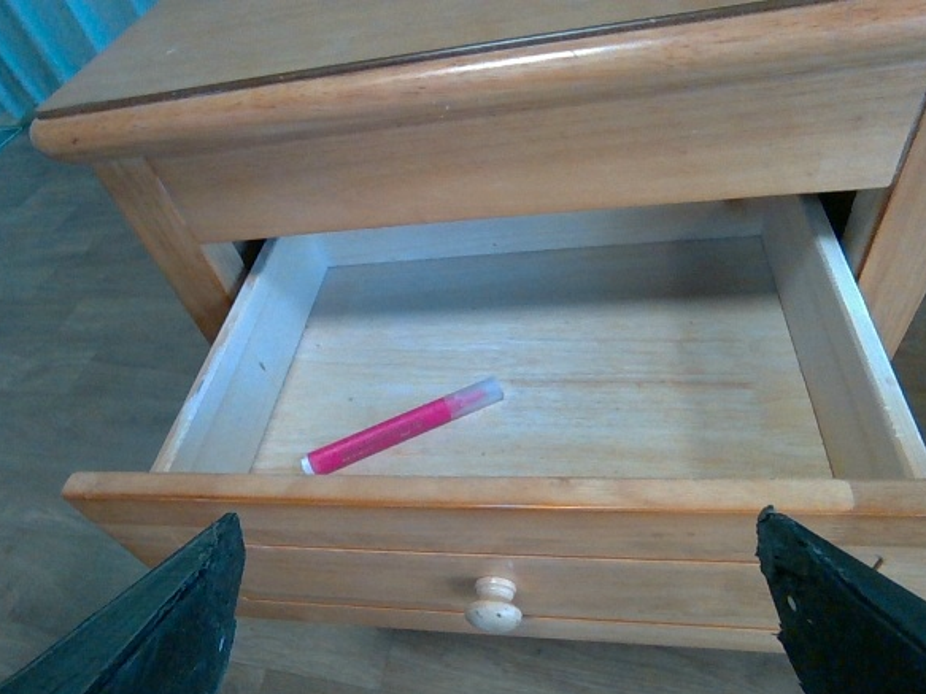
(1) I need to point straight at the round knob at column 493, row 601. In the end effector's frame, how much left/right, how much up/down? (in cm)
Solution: Right: 1.5cm; down: 14.7cm.
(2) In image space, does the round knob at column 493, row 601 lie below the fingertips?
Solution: Yes.
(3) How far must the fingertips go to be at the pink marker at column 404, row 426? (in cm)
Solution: Roughly 29.2cm.
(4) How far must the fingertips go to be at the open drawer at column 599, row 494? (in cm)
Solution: Roughly 13.6cm.
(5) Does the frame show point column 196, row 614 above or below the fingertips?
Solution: Below.
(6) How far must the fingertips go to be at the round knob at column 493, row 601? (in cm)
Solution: Roughly 18.7cm.
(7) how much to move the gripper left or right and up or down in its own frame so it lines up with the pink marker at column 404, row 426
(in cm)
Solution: Left: 3.0cm; down: 14.6cm.
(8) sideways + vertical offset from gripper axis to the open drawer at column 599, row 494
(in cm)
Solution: Right: 4.9cm; down: 7.6cm.
